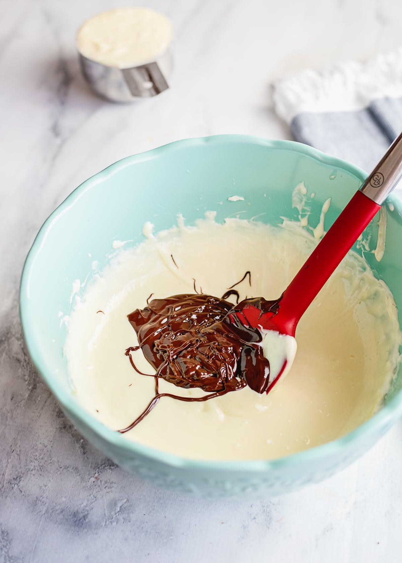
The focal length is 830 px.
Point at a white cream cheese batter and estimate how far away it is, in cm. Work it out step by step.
Position in the image: (243, 415)
Edge pixels: (70, 334), (396, 352)
Apparent size = sqrt((396 - 70)^2 + (352 - 334)^2) = 326 px
Physical size ≈ 23.1 cm
Distance from the camera = focal length * physical size / apparent size = 830 * 23.1 / 326 = 58.8 cm
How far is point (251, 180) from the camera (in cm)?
62.3
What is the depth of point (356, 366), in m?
0.575
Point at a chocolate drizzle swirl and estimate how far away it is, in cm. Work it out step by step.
Position in the image: (200, 345)
Edge pixels: (128, 348), (262, 350)
Apparent size = sqrt((262 - 128)^2 + (350 - 348)^2) = 134 px
Physical size ≈ 9.6 cm
Distance from the camera = focal length * physical size / apparent size = 830 * 9.6 / 134 = 59.5 cm
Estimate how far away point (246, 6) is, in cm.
83.2
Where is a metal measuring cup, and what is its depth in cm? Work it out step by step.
Position in the image: (128, 78)
Edge pixels: (85, 79), (169, 75)
Apparent size = sqrt((169 - 85)^2 + (79 - 75)^2) = 84 px
Physical size ≈ 7.4 cm
Distance from the camera = focal length * physical size / apparent size = 830 * 7.4 / 84 = 73.1 cm
